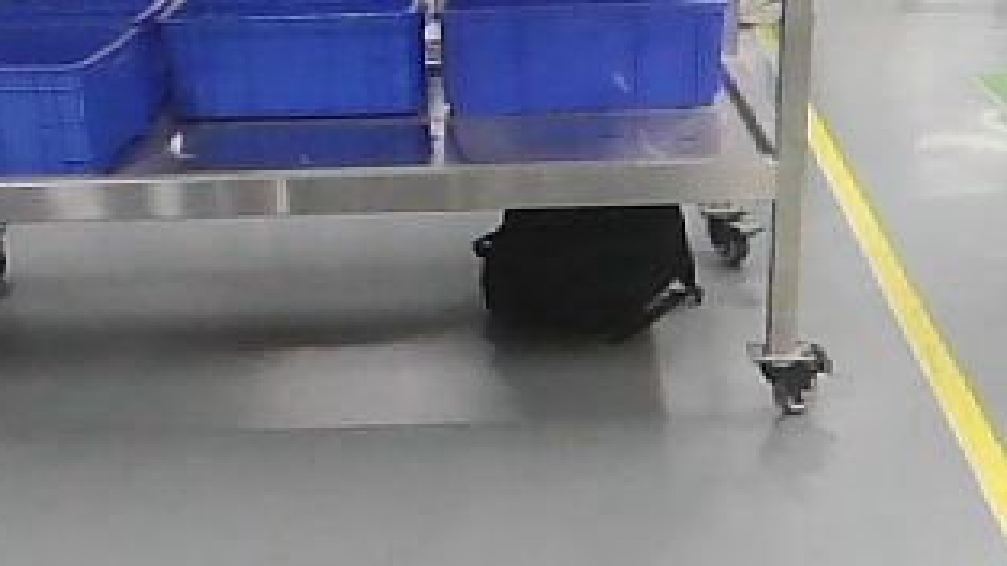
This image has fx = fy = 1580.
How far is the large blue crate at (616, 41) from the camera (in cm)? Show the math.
True size ≈ 42.5 cm
Edges: (446, 46), (725, 38)
Size in pixels = sqrt((725 - 446)^2 + (46 - 38)^2) = 279 px
Distance from the camera = focal length * true size / size in pixels = 1580 * 42.5 / 279 = 240.7 cm
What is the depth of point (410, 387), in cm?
241.6
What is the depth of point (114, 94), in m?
2.26
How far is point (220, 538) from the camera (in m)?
2.01
